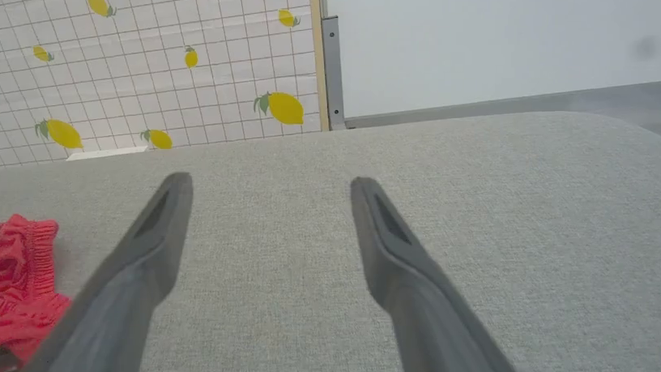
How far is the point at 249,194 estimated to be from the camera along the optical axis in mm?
354

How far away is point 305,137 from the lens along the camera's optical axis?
0.457 metres

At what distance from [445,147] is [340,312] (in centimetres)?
22.6

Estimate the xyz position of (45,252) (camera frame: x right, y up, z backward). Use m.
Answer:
(-0.202, -0.049, -0.259)

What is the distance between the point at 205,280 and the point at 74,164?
29.8 cm

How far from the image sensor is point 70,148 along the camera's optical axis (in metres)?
0.952

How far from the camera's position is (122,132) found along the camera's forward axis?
94.9 cm

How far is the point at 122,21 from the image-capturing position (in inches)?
31.61

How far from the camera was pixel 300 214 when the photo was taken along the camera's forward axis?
0.326 m

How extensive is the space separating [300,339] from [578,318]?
0.150m

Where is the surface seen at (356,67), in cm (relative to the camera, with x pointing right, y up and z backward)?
(6.8, 31.0, -105.4)

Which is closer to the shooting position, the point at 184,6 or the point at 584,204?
the point at 584,204

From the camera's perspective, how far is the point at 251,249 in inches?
11.53

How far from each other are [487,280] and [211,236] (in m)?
0.190

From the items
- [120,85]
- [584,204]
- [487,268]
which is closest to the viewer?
[487,268]

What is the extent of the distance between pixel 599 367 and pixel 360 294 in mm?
118

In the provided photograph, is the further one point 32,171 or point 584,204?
point 32,171

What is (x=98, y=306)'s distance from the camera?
0.207 feet

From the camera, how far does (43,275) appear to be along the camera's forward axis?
255 mm

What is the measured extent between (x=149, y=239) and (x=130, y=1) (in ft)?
2.982

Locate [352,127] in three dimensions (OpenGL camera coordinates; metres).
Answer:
(0.060, 0.164, -1.142)

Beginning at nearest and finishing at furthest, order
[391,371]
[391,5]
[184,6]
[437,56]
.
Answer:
[391,371] < [184,6] < [391,5] < [437,56]

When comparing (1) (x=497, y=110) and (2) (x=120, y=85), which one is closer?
(2) (x=120, y=85)
